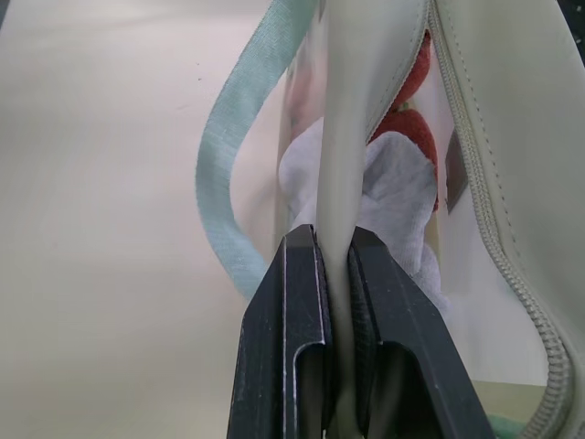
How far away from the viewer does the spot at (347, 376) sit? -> 6.7cm
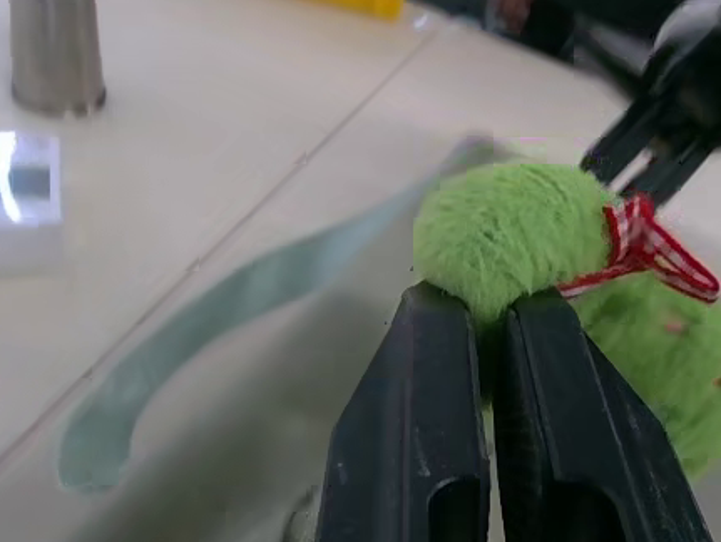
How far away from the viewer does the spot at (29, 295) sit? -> 33.5cm
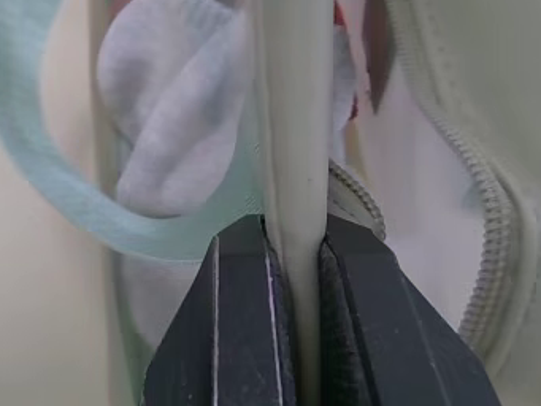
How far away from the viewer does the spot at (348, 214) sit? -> 9.6cm
